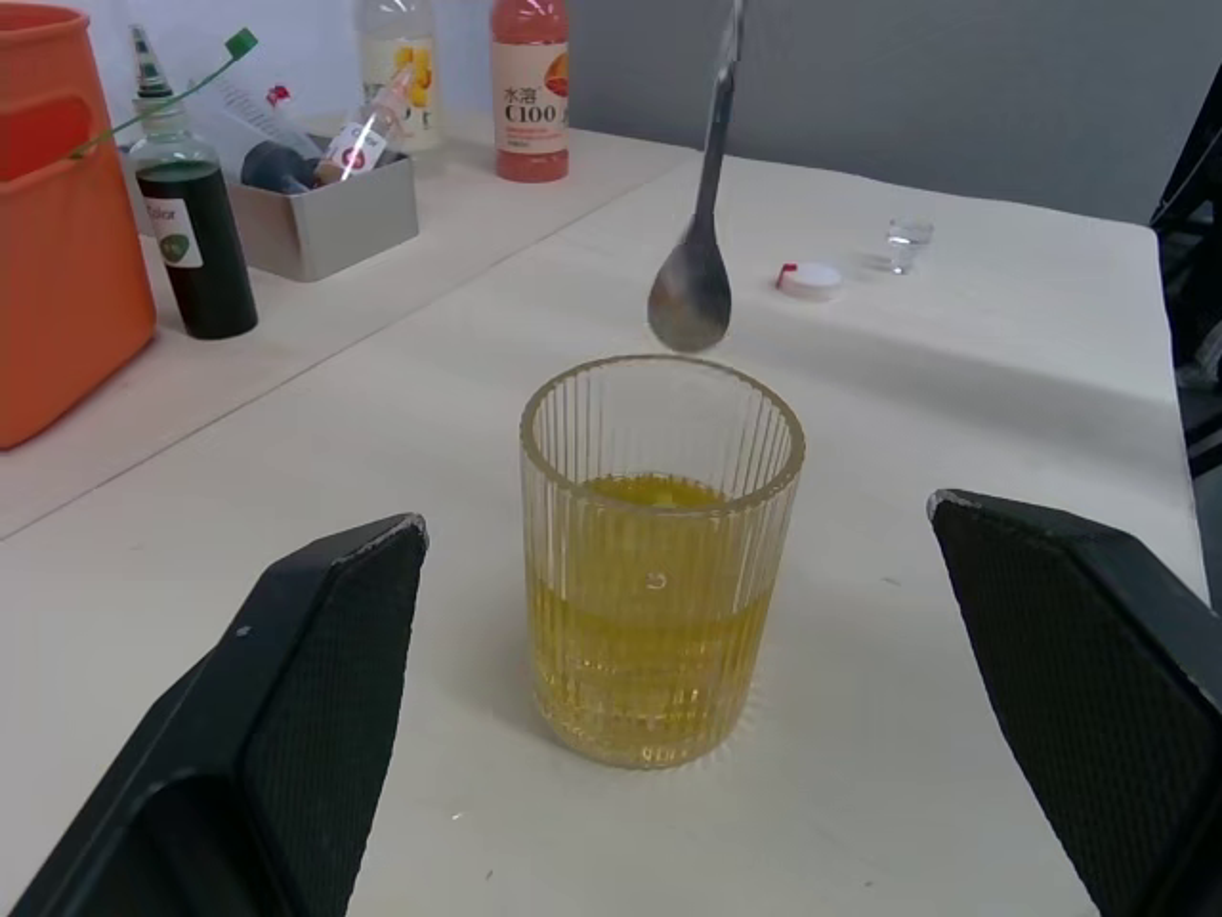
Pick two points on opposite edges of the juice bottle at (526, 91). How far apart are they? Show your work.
Real size ≈ 5.9 cm
Edge pixels: (495, 91), (568, 91)
Size in the image = 568 − 495 = 73 px
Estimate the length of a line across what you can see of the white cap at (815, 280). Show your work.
Real size ≈ 3.8 cm
Edge pixels: (780, 276), (840, 284)
Size in the image = √((840 − 780)² + (284 − 276)²) = 61 px
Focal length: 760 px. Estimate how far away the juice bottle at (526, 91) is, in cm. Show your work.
Depth = focal length × real size / size in the image = 760 × 5.9 / 73 = 61.4 cm
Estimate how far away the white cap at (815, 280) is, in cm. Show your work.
Depth = focal length × real size / size in the image = 760 × 3.8 / 61 = 47.3 cm
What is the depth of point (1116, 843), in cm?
6.6
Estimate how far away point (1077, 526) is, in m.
0.078
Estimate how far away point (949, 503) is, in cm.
9.5
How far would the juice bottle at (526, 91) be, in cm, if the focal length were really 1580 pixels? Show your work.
Depth = focal length × real size / size in the image = 1580 × 5.9 / 73 = 127.7 cm
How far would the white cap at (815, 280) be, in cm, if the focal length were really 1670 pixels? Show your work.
Depth = focal length × real size / size in the image = 1670 × 3.8 / 61 = 104.0 cm
